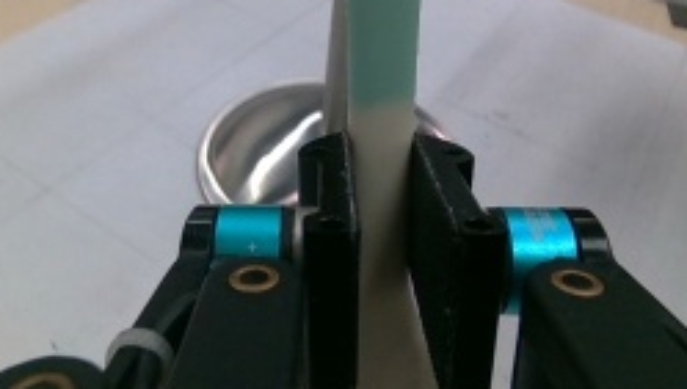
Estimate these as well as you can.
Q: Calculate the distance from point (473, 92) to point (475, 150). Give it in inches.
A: approximately 2.4 inches
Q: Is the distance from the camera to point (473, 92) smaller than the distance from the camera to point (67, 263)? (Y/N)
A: N
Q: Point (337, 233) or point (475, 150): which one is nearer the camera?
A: point (337, 233)
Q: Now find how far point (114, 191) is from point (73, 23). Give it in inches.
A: approximately 6.8 inches
